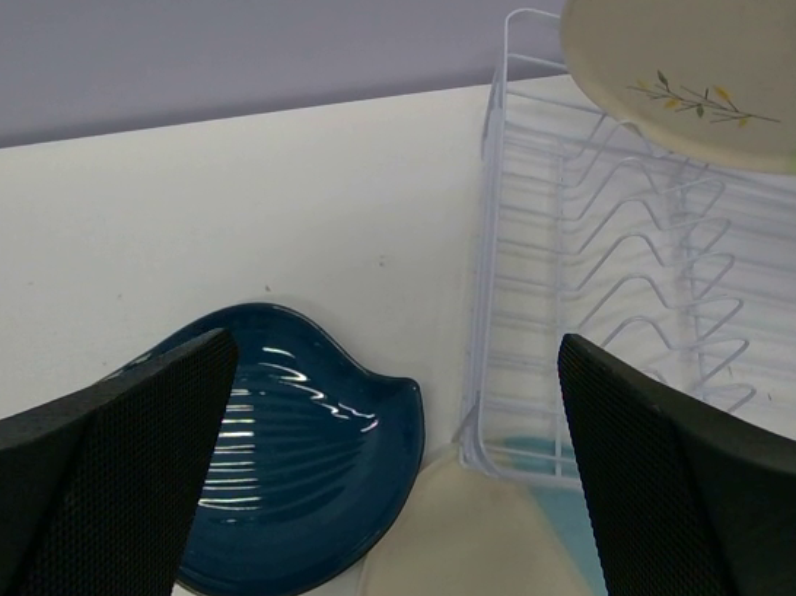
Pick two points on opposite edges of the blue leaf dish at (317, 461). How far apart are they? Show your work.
Actual span ≈ 15.8 cm
Edges: (263, 303), (318, 585)
Span in the image = sqrt((318 - 263)^2 + (585 - 303)^2) = 287 px
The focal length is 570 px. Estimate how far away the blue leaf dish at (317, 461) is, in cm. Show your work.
Depth = focal length * actual span / span in the image = 570 * 15.8 / 287 = 31.4 cm
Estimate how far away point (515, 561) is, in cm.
34.3
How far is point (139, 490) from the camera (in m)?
0.10
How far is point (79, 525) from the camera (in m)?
0.08
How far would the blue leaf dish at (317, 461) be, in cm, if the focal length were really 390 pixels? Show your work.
Depth = focal length * actual span / span in the image = 390 * 15.8 / 287 = 21.5 cm
